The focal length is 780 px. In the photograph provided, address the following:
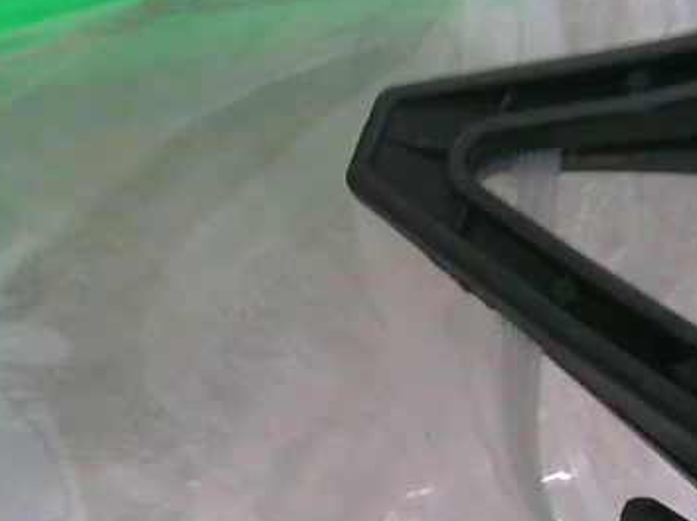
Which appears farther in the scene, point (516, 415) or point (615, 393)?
point (516, 415)

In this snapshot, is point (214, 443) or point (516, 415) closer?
point (214, 443)

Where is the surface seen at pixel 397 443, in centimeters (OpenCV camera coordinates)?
(1.6, 6.1, 26.0)

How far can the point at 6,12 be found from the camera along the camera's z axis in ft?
0.50

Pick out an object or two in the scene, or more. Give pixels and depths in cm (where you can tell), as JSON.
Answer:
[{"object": "clear zip-top bag", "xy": [200, 356]}, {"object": "zipper", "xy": [518, 395], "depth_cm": 28.1}]

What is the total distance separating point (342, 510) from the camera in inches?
9.75

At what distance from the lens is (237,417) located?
24.3 cm

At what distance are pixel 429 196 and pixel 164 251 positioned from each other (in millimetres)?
168

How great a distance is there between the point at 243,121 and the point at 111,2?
11.0cm

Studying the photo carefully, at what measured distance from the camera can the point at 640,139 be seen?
0.313ft

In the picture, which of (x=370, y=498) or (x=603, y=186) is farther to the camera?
(x=603, y=186)

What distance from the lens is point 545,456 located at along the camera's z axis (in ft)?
0.91

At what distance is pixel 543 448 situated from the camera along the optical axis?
279mm

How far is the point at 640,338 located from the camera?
0.08m

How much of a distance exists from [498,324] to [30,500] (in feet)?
0.55

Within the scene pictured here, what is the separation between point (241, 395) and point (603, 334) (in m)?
0.18

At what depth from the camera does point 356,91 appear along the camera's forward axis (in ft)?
0.95

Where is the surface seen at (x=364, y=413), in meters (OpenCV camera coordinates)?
(0.005, 0.051, 0.259)
